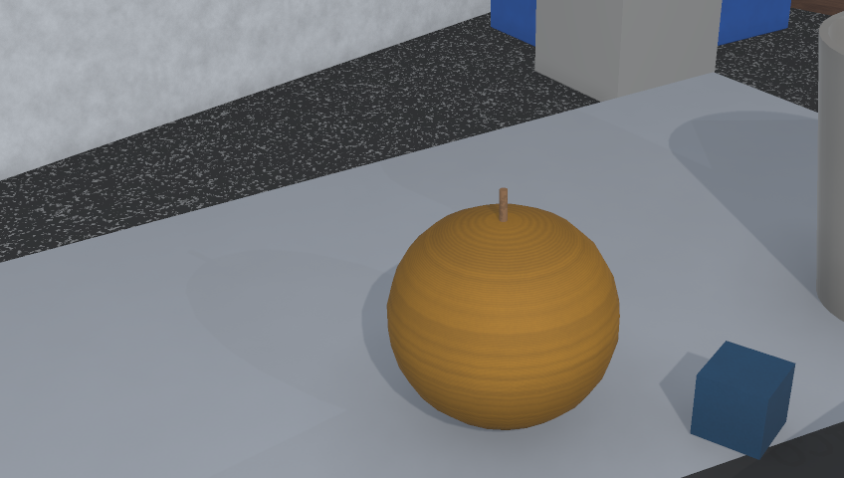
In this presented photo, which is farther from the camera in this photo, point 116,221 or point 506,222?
point 116,221

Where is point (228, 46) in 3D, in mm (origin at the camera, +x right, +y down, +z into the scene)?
(-543, -540, 3060)

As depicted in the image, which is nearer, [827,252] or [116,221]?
[827,252]

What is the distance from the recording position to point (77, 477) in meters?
0.331

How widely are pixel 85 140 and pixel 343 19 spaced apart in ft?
3.002

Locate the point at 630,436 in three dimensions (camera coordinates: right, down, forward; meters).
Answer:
(0.065, 0.062, 0.340)

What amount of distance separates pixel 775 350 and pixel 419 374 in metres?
0.136

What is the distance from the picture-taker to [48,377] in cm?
37.8

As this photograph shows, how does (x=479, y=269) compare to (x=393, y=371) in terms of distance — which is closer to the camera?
(x=479, y=269)

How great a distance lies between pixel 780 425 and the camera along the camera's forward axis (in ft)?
1.112

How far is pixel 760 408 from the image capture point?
1.051 ft

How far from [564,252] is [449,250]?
34 millimetres

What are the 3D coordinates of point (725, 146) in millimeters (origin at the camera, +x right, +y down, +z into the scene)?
(148, -45, 533)

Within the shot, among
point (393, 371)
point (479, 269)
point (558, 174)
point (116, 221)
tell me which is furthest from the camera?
point (116, 221)

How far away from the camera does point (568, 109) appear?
3.000 metres

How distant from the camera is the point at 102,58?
2.788 meters

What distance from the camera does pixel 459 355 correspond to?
12.24 inches

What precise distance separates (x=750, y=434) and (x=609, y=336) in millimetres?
52

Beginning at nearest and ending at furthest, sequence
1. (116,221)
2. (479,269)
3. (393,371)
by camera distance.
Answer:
(479,269) < (393,371) < (116,221)

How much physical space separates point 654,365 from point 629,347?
1.3 cm

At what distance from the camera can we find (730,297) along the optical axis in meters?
0.411

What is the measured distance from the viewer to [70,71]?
2.735 m

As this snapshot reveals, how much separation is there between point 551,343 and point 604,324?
21 mm
